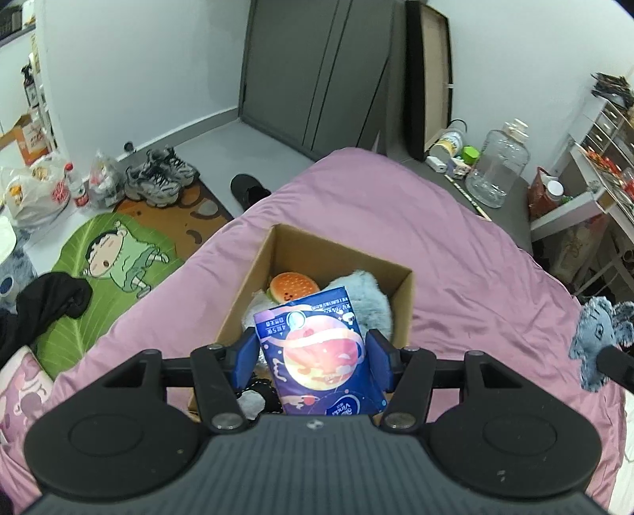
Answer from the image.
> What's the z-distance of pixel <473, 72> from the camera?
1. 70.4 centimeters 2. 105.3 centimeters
1
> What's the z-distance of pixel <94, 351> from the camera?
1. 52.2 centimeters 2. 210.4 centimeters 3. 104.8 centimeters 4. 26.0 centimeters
4
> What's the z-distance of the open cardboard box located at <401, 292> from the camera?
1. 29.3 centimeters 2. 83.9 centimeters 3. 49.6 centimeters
1
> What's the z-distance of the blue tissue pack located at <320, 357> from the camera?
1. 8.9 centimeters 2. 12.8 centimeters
2
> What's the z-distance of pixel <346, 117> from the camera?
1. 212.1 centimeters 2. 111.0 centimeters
2
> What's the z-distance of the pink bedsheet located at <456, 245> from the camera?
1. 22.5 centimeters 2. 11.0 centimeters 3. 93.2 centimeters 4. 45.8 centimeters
4
